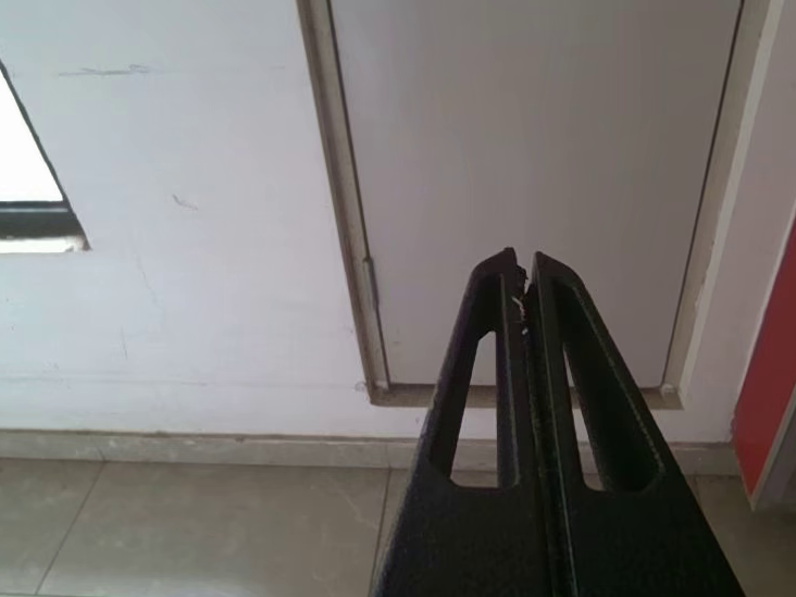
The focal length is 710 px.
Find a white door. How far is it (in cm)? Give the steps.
Position in the image: (535, 124)
Endpoints: (350, 148), (710, 148)
Apparent size = 710 − 350 = 360 px
Physical size ≈ 50.5 cm
Distance from the camera = focal length × physical size / apparent size = 710 × 50.5 / 360 = 99.6 cm
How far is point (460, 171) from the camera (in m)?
1.027
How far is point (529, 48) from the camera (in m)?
0.905
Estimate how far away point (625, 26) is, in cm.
88.1
